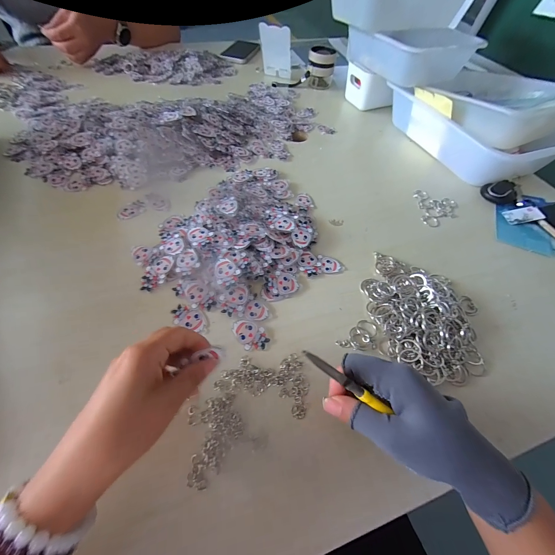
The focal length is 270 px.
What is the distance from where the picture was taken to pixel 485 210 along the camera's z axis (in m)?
0.46

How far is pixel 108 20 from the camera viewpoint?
2.367ft

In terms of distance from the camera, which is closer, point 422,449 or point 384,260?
point 422,449

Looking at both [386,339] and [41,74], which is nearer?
[386,339]

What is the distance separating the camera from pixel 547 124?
44.1 centimetres

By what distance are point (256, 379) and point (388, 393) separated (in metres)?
0.13

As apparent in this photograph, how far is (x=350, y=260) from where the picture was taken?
1.247ft

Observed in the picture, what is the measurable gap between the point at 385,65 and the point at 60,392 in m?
0.72

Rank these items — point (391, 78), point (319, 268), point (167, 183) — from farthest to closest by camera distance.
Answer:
point (391, 78) > point (167, 183) > point (319, 268)

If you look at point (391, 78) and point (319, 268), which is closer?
point (319, 268)

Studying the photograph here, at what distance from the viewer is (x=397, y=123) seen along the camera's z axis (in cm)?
59.8

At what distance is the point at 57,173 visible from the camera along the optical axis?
0.45 m

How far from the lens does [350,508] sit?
22.7cm

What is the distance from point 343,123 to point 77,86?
0.64 meters

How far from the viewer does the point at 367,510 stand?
0.739 ft

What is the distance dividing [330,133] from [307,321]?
457 millimetres

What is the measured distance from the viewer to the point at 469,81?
1.845 ft

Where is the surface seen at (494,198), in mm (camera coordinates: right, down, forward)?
(373, -137, 462)

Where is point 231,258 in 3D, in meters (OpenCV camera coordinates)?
(-0.060, -0.025, 0.353)

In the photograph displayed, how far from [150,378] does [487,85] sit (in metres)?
0.78

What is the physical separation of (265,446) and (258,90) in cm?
75.0

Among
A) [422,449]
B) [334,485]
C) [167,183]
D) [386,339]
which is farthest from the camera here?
[167,183]

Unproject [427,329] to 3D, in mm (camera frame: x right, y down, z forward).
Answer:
(165, 57, 296)
